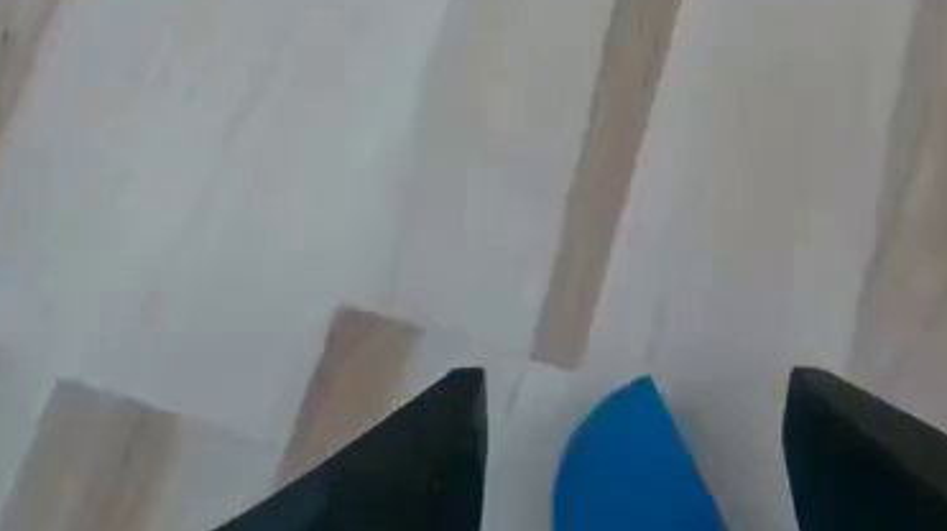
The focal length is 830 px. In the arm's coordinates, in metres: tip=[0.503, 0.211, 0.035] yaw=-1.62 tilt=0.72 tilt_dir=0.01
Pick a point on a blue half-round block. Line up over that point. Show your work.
Blue half-round block: pixel (618, 506)
Spot straight below the gripper: (635, 424)
Error right in the picture ≈ -0.002 m
Error up in the picture ≈ -0.011 m
Picture right, in the arm's axes = (cos(yaw), sin(yaw)) = (cos(-1.62), sin(-1.62)) = (-0.049, -0.999)
Picture up, in the arm's axes = (-sin(yaw), cos(yaw)) = (0.999, -0.049)
Move = error right * picture right + error up * picture up = -0.002 * (-0.049, -0.999) + (-0.011) * (0.999, -0.049) = (-0.011, 0.003) m
Target = tip + move = (0.503, 0.211) + (-0.011, 0.003) = (0.492, 0.214) m
Length of the move = sqrt((-0.011)^2 + 0.003^2) = 0.011 m
Lined up to begin with (within 0.02 m)? 0.011 < 0.02, so yes
